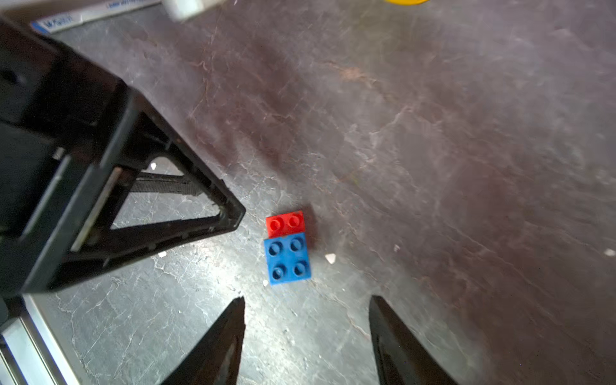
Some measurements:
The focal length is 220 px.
Measured sideways from the fingers, the position of the blue square brick at (285, 249) is 1.5 cm left.
Relative to the end effector, the bright red square plastic brick at (283, 225) falls on the left.
Projected onto the approach axis, the distance from the fingertips to the bright red square plastic brick at (283, 225) comes to 8.7 cm.
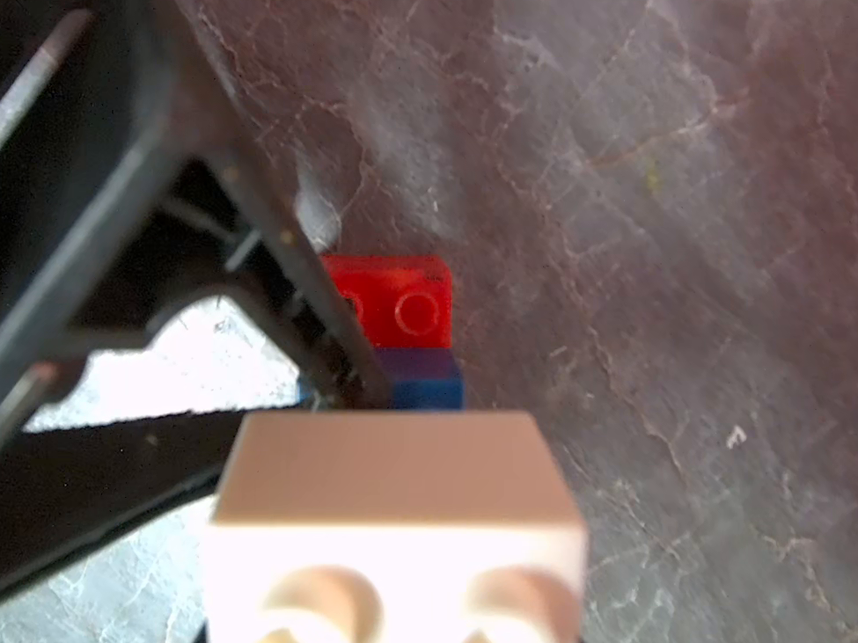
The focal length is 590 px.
Measured sideways from the fingers, the position of the bright red square plastic brick at (396, 288) is 0.4 cm right.
Projected onto the approach axis, the distance from the fingertips to the bright red square plastic brick at (396, 288) comes to 4.7 cm.
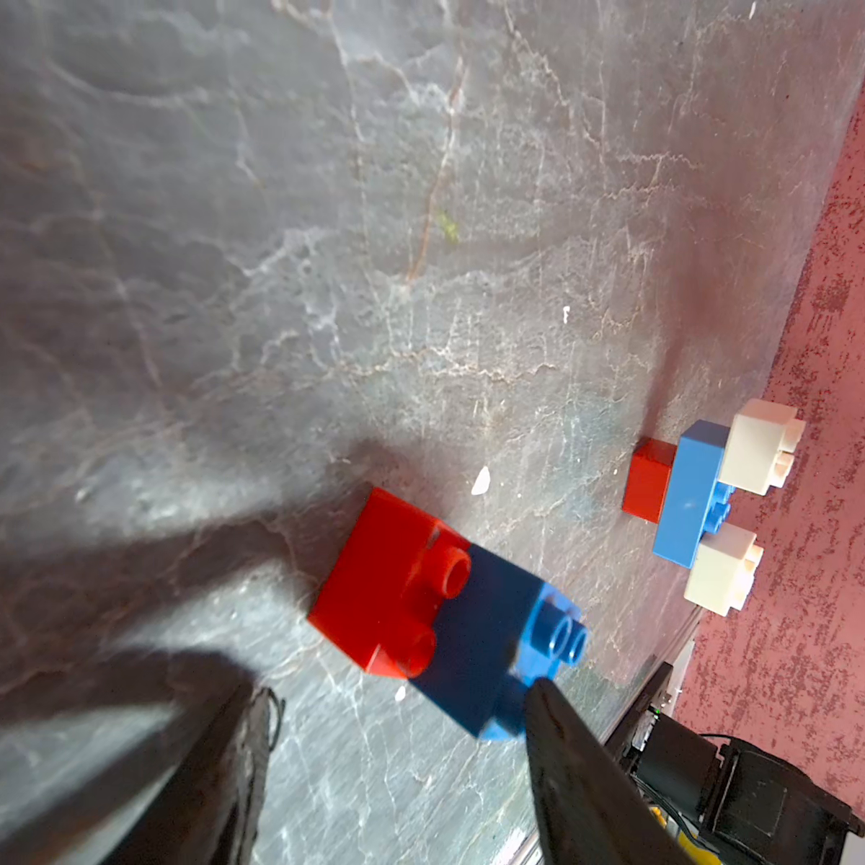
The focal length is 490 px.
Measured sideways from the fingers, the position of the white lego brick at (767, 427) is 16.2 cm right.
Projected onto the approach axis, the distance from the fingertips to the white lego brick at (767, 427) comes to 12.7 cm.
